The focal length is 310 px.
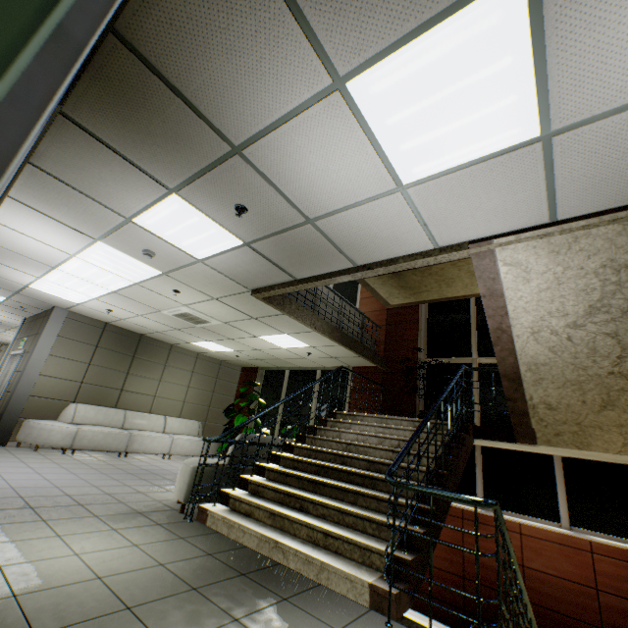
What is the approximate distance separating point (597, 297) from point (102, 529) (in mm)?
5445

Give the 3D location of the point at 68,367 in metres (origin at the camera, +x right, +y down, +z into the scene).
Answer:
(-6.26, 1.36, 8.00)

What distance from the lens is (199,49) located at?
1.91 m

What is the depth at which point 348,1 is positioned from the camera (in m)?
1.60

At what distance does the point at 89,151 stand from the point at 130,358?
7.70m

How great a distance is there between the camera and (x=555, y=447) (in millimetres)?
4332

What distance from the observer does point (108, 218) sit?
3.81m

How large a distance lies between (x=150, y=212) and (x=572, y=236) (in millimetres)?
4246

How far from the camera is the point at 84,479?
17.0 feet

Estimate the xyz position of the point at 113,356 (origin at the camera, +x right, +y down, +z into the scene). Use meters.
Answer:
(-5.65, 1.20, 8.84)

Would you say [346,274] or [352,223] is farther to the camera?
[346,274]

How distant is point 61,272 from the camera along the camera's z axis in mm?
5715

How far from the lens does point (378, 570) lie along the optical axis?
2855 mm

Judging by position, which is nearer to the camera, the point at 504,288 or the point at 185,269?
the point at 504,288

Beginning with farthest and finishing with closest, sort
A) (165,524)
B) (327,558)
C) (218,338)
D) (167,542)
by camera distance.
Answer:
(218,338) > (165,524) > (167,542) > (327,558)

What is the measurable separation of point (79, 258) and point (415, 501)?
19.6ft

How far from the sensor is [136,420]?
8.95 m

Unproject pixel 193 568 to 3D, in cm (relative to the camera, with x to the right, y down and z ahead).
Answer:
(-105, 222, 274)

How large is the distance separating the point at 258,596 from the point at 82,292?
6664 mm

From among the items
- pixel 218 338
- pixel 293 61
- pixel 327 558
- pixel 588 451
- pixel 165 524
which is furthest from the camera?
pixel 218 338

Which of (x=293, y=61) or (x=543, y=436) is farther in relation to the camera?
(x=543, y=436)

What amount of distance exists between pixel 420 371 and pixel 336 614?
20.7 feet

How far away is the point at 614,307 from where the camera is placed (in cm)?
295
